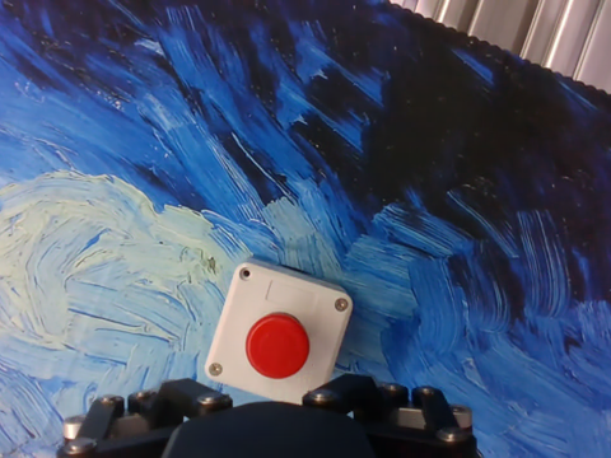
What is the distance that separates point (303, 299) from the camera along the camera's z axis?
32.8 cm

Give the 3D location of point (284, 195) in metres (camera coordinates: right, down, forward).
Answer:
(-0.014, -0.023, 0.391)

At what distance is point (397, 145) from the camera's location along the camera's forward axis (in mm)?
393

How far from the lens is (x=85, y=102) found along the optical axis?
15.11 inches

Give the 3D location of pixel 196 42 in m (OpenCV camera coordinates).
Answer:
(-0.074, -0.126, 0.385)

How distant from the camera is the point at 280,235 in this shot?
0.39 meters

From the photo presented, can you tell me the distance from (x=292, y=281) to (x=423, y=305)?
0.11 m

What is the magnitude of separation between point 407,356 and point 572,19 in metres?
0.25

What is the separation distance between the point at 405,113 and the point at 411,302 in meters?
0.13

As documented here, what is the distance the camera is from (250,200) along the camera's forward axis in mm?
390

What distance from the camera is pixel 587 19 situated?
395mm

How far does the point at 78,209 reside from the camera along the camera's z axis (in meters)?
0.39

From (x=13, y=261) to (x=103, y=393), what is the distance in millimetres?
110

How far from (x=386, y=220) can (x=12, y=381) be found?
0.914 feet

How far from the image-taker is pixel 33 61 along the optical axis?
38.2 cm

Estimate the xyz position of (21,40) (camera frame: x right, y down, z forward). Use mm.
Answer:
(-192, -128, 381)

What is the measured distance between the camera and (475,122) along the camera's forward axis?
39.4 cm

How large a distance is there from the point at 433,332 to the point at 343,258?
3.12 inches
